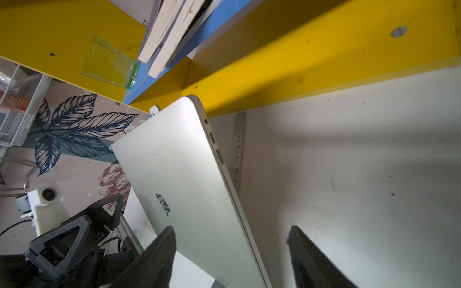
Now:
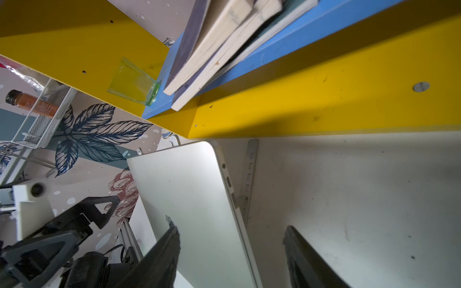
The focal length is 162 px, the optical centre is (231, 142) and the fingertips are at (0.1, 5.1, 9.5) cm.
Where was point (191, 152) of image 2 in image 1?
[172, 113]
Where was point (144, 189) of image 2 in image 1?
[131, 170]
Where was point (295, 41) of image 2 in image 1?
out of view
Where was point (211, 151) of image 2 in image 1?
[191, 107]
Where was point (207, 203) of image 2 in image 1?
[193, 166]
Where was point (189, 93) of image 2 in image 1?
[165, 53]
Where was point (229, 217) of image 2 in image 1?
[216, 175]
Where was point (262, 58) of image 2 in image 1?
[236, 1]
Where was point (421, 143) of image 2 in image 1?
[399, 88]
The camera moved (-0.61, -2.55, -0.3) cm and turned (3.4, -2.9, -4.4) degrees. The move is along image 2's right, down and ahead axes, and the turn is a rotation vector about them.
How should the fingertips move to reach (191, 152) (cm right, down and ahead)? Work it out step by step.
In image 1: (172, 113)
Lens distortion: small, but non-square pixels can throw off triangulation
Depth by eye ≈ 14.1 cm
Right of the camera = (x − centre x) × depth ÷ focal length = (191 − 231) × 14.1 ÷ 162 = -3.5 cm
Down from the camera = (y − centre y) × depth ÷ focal length = (152 − 142) × 14.1 ÷ 162 = 0.9 cm
Offset = (right, down, depth) − fingertips = (-3.5, 0.9, 14.1) − (0.1, 5.1, 9.5) = (-3.6, -4.2, 4.6) cm
Between the fingers? no
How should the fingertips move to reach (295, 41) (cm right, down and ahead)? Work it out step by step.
In image 1: out of view, so can't triangulate
Depth by eye ≈ 10.0 cm
Right of the camera ≈ 4.0 cm
Down from the camera ≈ -5.8 cm
Offset = (right, down, depth) − fingertips = (4.0, -5.8, 10.0) − (0.1, 5.1, 9.5) = (3.9, -10.9, 0.5) cm
Between the fingers? no
